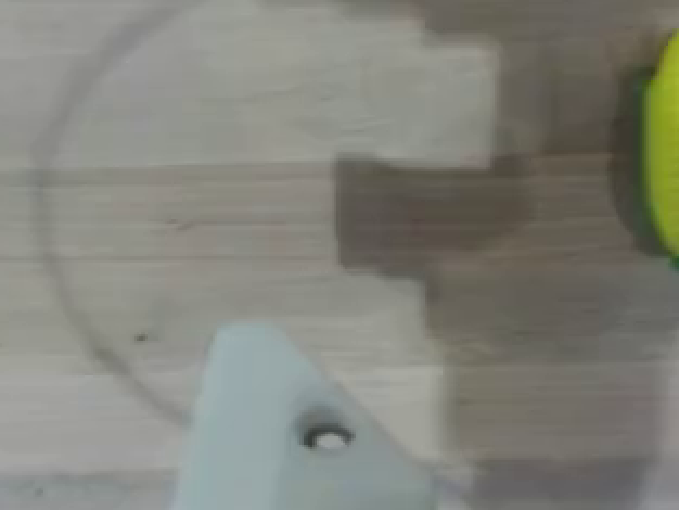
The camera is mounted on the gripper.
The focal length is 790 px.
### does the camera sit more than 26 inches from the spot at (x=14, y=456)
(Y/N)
N.

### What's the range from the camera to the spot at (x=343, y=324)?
13.7 inches.

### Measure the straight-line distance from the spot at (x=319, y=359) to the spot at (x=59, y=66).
6.7 inches.

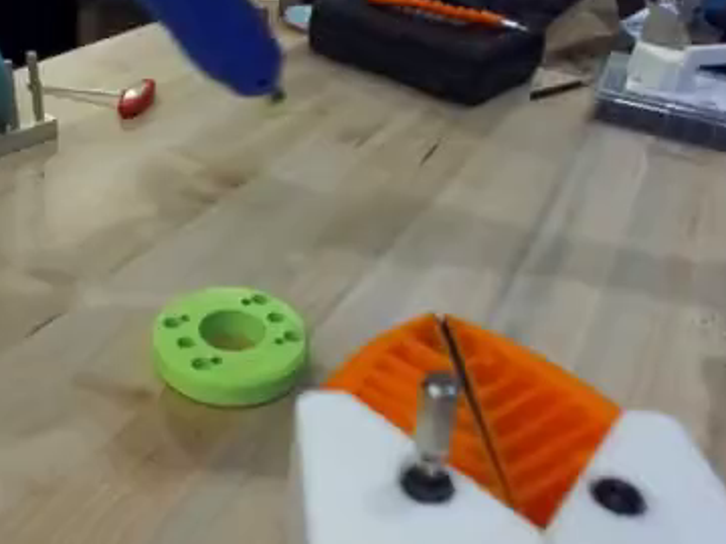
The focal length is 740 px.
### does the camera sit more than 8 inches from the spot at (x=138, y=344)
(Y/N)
Y.

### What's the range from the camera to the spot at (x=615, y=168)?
29.0 inches.

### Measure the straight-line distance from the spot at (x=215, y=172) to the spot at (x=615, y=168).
15.0 inches.

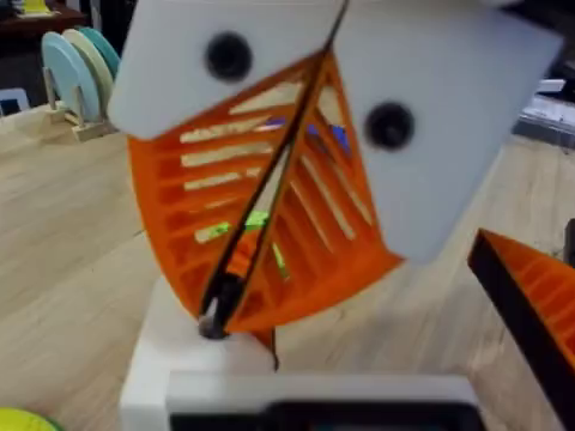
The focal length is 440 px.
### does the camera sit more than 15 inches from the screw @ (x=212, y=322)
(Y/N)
N.

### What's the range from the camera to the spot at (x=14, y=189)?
18.1 inches.

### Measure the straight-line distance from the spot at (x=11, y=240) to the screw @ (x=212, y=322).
13.0 inches.

